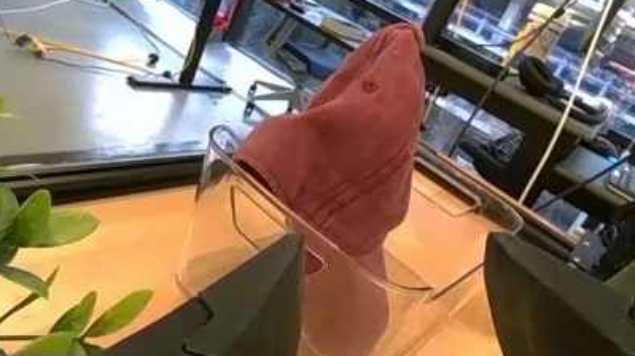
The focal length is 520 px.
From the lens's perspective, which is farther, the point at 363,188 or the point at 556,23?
the point at 556,23

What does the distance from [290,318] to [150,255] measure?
1.001 ft

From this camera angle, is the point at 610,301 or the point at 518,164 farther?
the point at 518,164

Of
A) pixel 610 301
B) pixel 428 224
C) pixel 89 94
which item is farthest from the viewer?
pixel 89 94

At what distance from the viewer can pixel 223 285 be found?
81 mm

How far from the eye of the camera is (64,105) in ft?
8.028

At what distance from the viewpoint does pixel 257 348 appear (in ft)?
0.237

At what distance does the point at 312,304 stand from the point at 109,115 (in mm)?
2501

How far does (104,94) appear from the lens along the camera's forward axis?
2.738 m

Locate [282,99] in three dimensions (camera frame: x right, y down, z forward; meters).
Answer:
(-0.245, -0.558, 3.666)

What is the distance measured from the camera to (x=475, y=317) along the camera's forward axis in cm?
49.0

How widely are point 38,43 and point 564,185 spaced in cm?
283.6

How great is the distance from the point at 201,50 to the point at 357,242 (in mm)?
3211

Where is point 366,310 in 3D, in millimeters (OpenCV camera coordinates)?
(28, 76, 295)

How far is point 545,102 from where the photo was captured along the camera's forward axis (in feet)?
3.624

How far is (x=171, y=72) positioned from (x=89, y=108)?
3.163 ft

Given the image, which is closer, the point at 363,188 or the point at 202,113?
the point at 363,188

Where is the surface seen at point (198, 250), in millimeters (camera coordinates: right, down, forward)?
(-78, 48, 342)

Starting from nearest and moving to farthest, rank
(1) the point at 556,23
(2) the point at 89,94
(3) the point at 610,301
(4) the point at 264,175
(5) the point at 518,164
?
1. (3) the point at 610,301
2. (4) the point at 264,175
3. (5) the point at 518,164
4. (1) the point at 556,23
5. (2) the point at 89,94

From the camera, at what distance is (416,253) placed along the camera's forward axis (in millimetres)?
559

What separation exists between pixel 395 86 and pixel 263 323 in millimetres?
213

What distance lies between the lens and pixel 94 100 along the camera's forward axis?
261.8cm

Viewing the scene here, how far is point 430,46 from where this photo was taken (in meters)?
1.182
